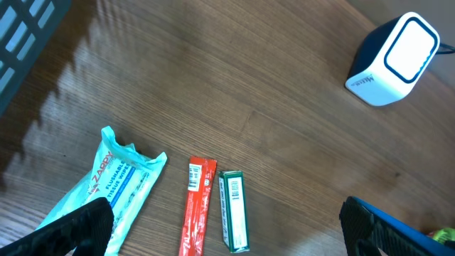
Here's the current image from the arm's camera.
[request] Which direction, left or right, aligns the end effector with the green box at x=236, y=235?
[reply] The green box at x=236, y=235? right.
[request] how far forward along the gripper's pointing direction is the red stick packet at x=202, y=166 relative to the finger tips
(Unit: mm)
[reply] It's 174 millimeters.
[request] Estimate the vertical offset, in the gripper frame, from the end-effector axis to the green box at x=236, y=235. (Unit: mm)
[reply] For the arm to point straight at the green box at x=236, y=235, its up/down shift in the gripper's own frame is 162 millimeters down.
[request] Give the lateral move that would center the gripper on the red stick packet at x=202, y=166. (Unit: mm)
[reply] For the red stick packet at x=202, y=166: 32 millimeters left.
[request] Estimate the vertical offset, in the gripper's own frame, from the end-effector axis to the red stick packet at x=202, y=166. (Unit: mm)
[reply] In the gripper's own frame, the vertical correction needed to align with the red stick packet at x=202, y=166 is 102 millimeters down.
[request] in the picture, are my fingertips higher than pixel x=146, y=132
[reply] No.
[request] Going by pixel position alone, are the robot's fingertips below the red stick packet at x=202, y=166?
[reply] Yes.
